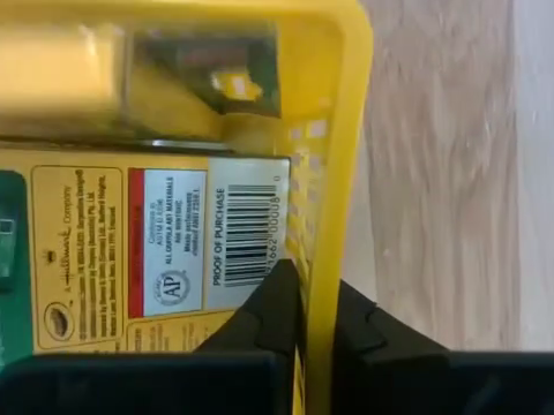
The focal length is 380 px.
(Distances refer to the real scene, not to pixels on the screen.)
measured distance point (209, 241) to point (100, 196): 29 millimeters
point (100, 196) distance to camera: 88 millimeters
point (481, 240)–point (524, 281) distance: 20 millimeters
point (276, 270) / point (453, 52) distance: 83 millimeters
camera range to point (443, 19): 111 millimeters
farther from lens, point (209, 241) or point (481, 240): point (481, 240)
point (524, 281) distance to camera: 123 millimeters
